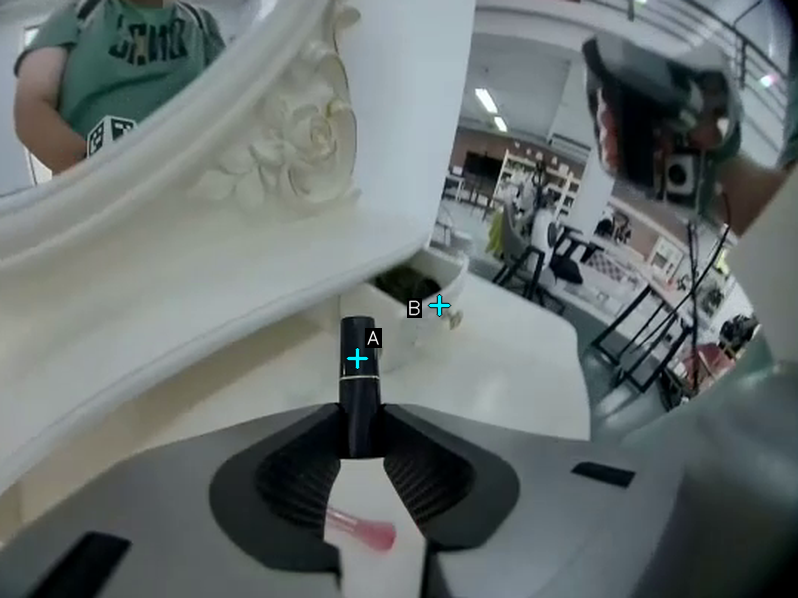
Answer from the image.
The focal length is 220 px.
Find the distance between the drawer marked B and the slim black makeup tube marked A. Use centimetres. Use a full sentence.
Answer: From the drawer marked B to the slim black makeup tube marked A it is 12.3 cm.
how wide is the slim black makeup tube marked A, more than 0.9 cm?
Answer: Yes.
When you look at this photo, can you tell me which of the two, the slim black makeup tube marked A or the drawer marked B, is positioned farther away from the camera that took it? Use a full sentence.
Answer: Of the slim black makeup tube marked A and the drawer marked B, the camera is farther from the drawer.
